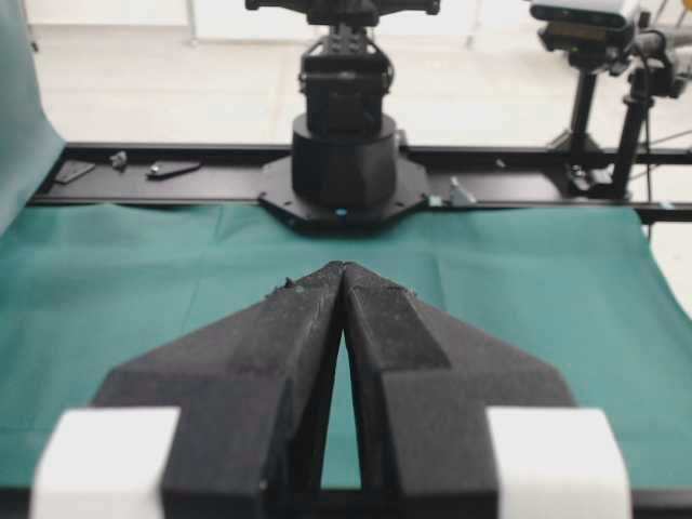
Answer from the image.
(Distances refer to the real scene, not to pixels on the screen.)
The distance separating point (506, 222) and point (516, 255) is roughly 55 millimeters.
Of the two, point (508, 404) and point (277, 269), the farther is point (277, 269).
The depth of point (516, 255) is 641 millimeters.
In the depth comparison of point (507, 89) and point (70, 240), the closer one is point (70, 240).
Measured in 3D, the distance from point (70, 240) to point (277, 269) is 191 millimeters.
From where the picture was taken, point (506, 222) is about 685 millimeters away.
